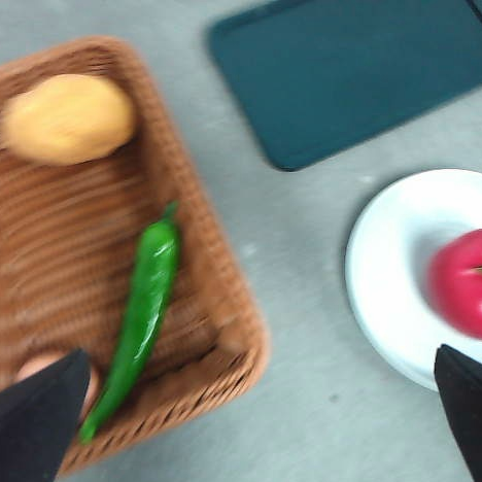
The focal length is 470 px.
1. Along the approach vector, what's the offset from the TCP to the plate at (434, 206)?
29.0 cm.
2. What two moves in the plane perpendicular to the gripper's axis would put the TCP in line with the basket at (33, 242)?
18.9 cm left, 5.9 cm down.
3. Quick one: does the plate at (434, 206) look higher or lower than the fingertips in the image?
Higher.
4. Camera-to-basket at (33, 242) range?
38.3 cm.
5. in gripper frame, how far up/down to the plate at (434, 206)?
3.8 cm down.
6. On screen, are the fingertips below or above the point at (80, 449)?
Above.
